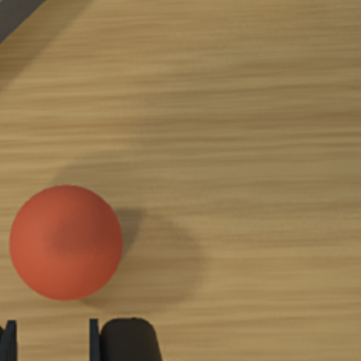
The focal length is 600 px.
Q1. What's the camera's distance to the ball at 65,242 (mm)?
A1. 190mm.

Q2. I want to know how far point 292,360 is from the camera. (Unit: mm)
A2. 221mm.

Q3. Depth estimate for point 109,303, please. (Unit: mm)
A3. 223mm.

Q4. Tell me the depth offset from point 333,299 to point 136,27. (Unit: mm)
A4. 38mm.

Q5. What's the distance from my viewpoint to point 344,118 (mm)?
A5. 257mm.

